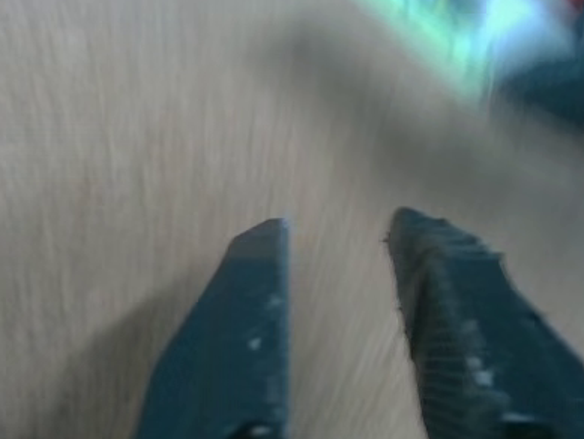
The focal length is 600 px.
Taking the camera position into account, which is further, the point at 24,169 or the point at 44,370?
the point at 24,169

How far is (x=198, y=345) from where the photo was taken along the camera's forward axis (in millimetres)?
67

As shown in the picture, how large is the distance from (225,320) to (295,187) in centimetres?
8.9

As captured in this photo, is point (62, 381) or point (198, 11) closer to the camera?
point (62, 381)

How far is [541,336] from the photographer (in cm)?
6.7

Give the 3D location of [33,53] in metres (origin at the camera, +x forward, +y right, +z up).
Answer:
(0.140, -0.062, 0.040)

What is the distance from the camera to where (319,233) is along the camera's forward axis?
0.15 m

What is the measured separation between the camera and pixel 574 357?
0.215 feet

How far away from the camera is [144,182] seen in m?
0.13

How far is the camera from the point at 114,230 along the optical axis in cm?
12.1

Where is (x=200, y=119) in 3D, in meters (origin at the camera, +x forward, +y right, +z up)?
(0.154, -0.024, 0.026)

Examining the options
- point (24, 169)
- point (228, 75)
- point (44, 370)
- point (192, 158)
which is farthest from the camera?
point (228, 75)

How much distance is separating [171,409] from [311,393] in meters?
0.06

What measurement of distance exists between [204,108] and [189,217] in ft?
0.13

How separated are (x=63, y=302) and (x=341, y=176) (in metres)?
0.09

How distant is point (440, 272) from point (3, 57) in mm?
113

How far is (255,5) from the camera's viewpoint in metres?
0.20

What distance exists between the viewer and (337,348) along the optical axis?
12.9cm

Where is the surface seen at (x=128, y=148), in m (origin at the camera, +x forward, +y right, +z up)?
(0.136, -0.038, 0.017)

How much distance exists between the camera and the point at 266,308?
0.232ft

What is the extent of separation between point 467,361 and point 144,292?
70 millimetres

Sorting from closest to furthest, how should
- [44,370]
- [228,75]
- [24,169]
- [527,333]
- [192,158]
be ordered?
[527,333] → [44,370] → [24,169] → [192,158] → [228,75]

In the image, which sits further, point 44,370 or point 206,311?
point 44,370
